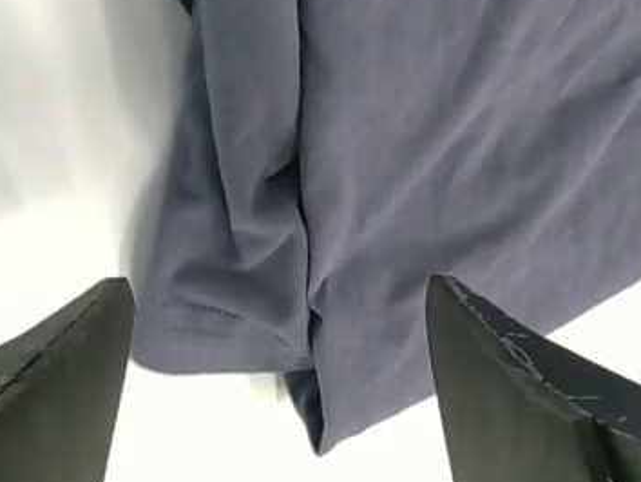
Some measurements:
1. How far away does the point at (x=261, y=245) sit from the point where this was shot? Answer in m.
0.180
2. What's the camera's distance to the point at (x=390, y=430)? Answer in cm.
26.5
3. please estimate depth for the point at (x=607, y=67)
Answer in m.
0.260
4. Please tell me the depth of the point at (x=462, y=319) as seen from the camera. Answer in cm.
12.3
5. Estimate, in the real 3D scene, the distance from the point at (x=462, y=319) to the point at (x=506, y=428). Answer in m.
0.027
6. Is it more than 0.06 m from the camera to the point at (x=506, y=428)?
yes
